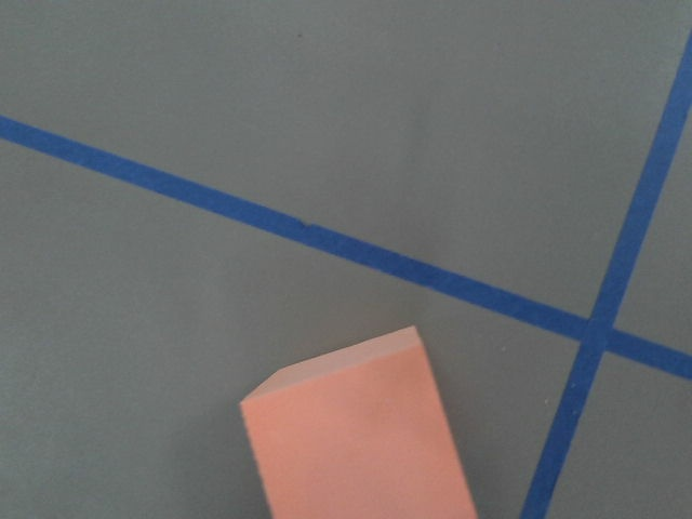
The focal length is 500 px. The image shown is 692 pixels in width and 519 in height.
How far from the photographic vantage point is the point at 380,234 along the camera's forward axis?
8.69 inches

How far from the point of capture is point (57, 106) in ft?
0.77

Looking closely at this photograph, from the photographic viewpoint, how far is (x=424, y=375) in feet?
0.54

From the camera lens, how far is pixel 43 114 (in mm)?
235

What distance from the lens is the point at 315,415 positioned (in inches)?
6.44

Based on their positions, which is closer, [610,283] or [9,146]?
[610,283]

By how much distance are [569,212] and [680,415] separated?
9.7cm

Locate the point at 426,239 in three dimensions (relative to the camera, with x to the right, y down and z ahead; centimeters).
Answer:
(3.5, -1.0, 21.9)

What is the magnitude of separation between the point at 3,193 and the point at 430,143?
0.20 metres

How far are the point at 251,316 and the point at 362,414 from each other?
0.08m

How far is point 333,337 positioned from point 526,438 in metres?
0.09

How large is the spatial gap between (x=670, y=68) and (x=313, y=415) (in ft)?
0.68

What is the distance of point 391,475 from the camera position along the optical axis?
161mm

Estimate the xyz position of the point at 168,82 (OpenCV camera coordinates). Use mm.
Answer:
(-82, -82, 230)

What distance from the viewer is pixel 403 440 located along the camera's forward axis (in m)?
0.16

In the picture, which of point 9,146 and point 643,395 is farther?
point 9,146

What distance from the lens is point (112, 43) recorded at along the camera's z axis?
0.23 meters

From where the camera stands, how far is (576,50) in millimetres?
216

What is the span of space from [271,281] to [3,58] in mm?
168

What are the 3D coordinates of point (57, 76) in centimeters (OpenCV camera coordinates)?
(-13.5, -8.7, 23.5)
